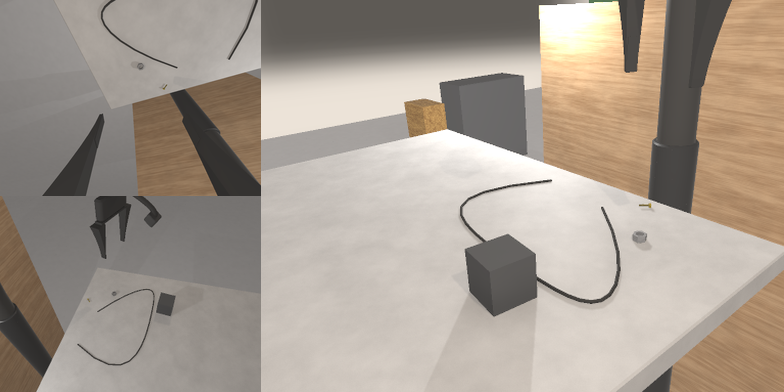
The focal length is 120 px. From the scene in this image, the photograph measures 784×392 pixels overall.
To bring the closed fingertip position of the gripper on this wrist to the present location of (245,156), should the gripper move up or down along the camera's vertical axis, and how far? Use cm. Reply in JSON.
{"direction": "down", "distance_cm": 20.2}

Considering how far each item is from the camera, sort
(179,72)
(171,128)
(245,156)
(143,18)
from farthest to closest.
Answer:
(171,128) → (245,156) → (179,72) → (143,18)

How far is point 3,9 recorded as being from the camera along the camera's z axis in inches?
34.77

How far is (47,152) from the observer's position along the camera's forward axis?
72.89 inches

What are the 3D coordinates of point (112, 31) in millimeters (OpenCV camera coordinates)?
(-42, -155, 278)

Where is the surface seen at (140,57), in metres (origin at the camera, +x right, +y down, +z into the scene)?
(0.025, -0.105, 0.312)

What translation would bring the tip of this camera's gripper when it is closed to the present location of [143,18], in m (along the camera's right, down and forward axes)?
(0.011, -0.202, 0.110)

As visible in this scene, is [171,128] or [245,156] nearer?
[245,156]

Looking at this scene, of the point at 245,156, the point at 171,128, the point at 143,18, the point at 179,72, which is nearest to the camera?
the point at 143,18

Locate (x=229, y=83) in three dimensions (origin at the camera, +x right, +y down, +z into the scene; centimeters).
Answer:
(67.4, -9.9, 81.5)

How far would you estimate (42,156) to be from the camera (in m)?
1.90

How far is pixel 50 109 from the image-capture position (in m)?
1.40

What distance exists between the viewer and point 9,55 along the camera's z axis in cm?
106.3

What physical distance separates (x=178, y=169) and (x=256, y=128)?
396 mm

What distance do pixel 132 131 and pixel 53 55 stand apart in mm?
1240

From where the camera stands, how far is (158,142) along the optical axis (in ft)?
2.05

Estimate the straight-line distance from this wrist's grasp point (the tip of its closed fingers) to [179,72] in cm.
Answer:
23.9

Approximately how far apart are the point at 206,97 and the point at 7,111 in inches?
80.21

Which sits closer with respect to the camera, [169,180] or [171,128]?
[169,180]

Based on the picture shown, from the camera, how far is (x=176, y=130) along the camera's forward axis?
25.49 inches

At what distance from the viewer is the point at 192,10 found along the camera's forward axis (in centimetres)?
26.0

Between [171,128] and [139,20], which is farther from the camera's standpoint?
[171,128]

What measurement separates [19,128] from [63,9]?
193.3 cm

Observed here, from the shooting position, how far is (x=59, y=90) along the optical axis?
4.154 ft

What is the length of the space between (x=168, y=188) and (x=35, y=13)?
1.38m

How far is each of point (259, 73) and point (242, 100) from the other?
2.981 feet
